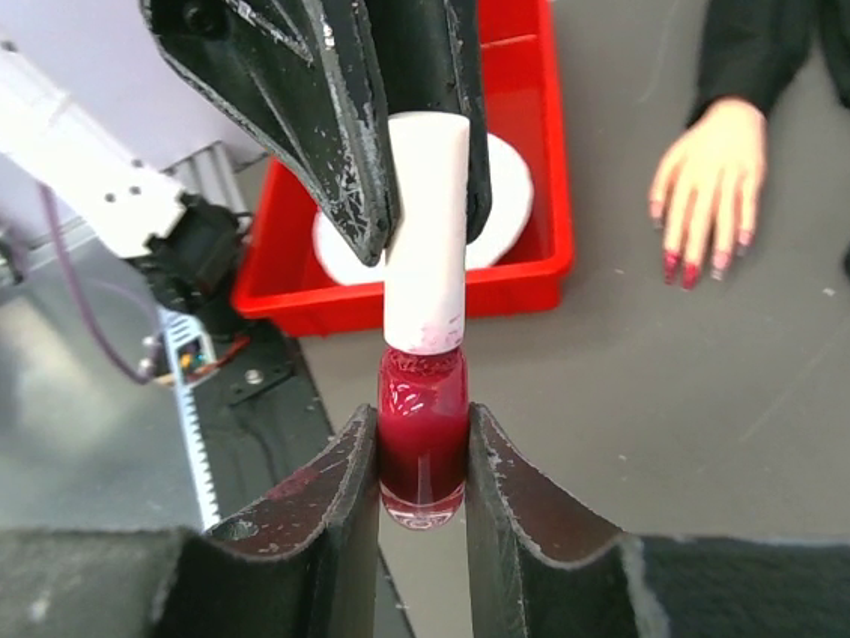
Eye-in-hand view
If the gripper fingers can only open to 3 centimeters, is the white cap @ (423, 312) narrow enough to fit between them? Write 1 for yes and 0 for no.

1

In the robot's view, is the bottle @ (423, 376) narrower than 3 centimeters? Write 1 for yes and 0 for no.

1

